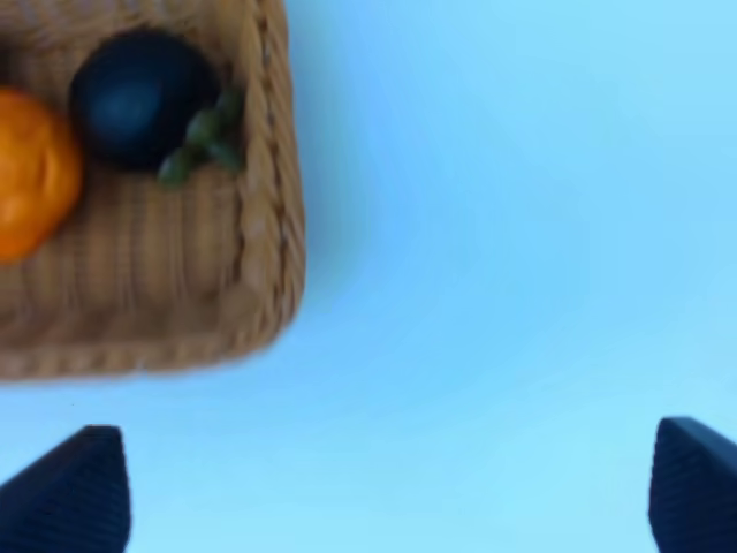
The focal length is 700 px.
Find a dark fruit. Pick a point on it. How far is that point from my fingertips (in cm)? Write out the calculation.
Where the fingertips would meet: at (385, 452), depth ≈ 12.0 cm
Dark fruit: at (141, 99), depth ≈ 28.9 cm
Forward = object depth − fingertip depth = 28.9 − 12.0 = 16.9 cm
Right of the fingertips ≈ -9.6 cm
Down from the fingertips ≈ -10.3 cm
Straight-line distance = √(forward² + right² + down²) = √(16.9² + (-9.6)² + (-10.3)²) = 22.0 cm
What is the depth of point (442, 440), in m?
0.334
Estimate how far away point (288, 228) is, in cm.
26.8
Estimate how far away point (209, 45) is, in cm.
33.4
